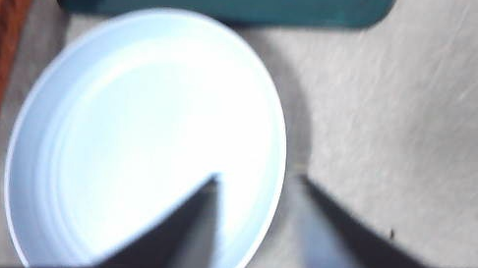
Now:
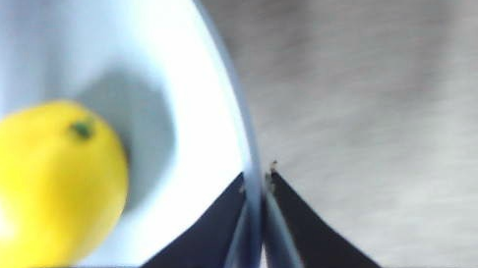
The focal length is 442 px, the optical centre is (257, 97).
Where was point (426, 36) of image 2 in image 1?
[302, 157]
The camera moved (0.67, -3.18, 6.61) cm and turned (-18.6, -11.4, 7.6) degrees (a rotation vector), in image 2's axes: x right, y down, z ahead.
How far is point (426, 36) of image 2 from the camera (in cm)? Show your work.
In image 1: (302, 157)
Lens distortion: small
Without the rotation = (302, 157) rotated by (18.6, 11.4, -7.6) degrees = (394, -2)
Shift in y = -2 - 36 = -38 px
Pixels from centre = -2 - 97 = -99 px
Depth = (focal length * move down - pixels from centre * move ahead) / shift = (442 * (-3.18) - (-99) * 6.61) / (-38) = (-1405.56 - (-654.39)) / (-38) = -751.17 / (-38) = 19.8 cm
